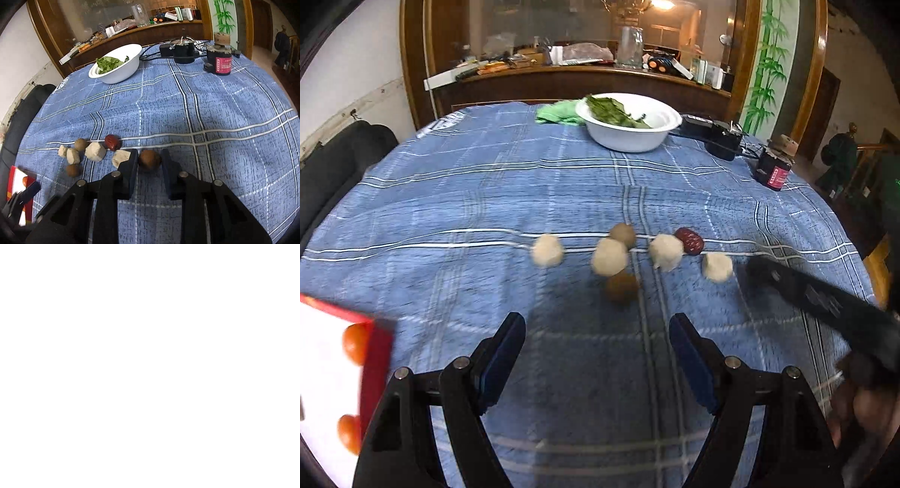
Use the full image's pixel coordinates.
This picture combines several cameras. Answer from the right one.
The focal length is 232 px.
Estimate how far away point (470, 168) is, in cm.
25.2
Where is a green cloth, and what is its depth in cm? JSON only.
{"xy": [558, 113], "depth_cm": 35.6}
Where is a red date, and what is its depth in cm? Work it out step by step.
Position in the image: (690, 240)
Edges: (682, 228), (699, 255)
Apparent span = √((699 - 682)² + (255 - 228)²) = 32 px
Physical span ≈ 2.5 cm
Distance = focal length × physical span / apparent span = 232 × 2.5 / 32 = 18.1 cm
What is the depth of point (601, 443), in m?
0.092
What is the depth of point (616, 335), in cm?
13.4
